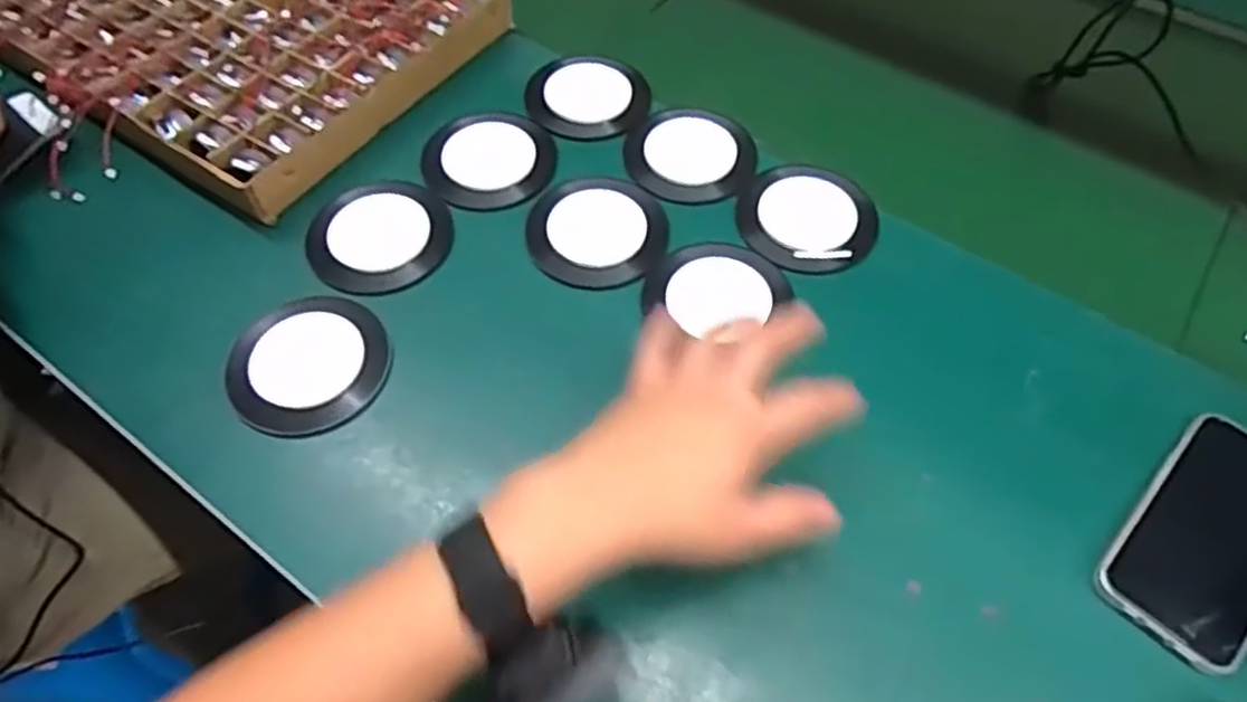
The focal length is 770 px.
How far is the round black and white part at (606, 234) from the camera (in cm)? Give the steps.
Edge pixels: (525, 234), (669, 234)
True span ≈ 10.3 cm
Apparent span = 669 − 525 = 144 px
Distance = focal length × true span / apparent span = 770 × 10.3 / 144 = 55.1 cm
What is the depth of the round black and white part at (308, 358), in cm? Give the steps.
Edge pixels: (225, 367), (391, 367)
True span ≈ 10.6 cm
Apparent span = 391 − 225 = 166 px
Distance = focal length × true span / apparent span = 770 × 10.6 / 166 = 49.2 cm
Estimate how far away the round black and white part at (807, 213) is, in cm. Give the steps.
Edge pixels: (735, 220), (880, 220)
True span ≈ 10.4 cm
Apparent span = 880 − 735 = 145 px
Distance = focal length × true span / apparent span = 770 × 10.4 / 145 = 55.2 cm
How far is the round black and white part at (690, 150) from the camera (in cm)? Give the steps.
Edge pixels: (623, 156), (757, 156)
True span ≈ 10.3 cm
Apparent span = 757 − 623 = 134 px
Distance = focal length × true span / apparent span = 770 × 10.3 / 134 = 59.2 cm
